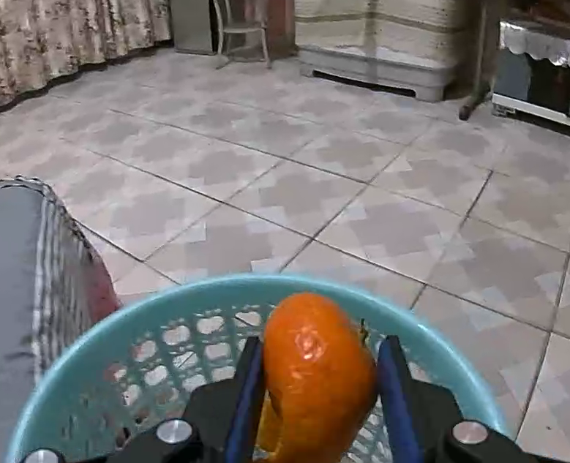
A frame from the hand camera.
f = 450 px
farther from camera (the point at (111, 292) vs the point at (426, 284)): the point at (426, 284)
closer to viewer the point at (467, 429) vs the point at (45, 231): the point at (467, 429)
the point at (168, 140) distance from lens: 161.3 cm
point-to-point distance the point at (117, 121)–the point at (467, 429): 198.8 cm
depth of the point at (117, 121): 183.2 cm
